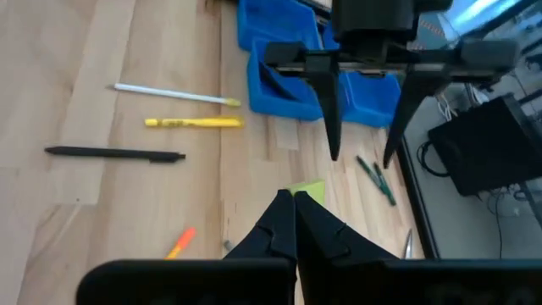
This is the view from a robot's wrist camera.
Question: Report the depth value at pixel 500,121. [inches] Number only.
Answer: 73.0

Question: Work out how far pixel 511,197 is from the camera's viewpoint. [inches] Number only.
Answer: 99.6

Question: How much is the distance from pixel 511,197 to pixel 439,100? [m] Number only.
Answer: 1.106

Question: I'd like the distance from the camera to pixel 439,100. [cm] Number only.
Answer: 264.7

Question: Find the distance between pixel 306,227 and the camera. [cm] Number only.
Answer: 8.1

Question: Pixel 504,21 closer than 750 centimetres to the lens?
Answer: yep

